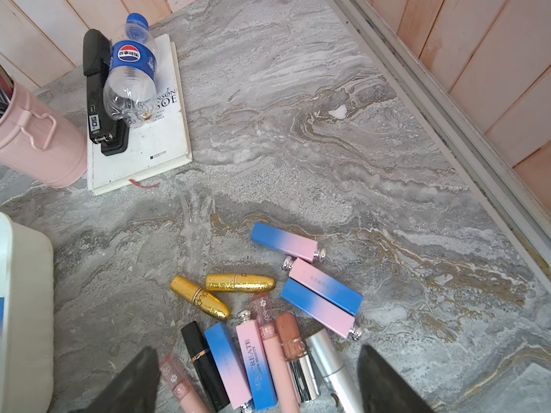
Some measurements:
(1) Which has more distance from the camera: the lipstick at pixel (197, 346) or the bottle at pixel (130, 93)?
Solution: the bottle
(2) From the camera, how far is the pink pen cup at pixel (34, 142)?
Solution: 31.8 cm
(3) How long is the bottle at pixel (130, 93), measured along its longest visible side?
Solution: 16.0 cm
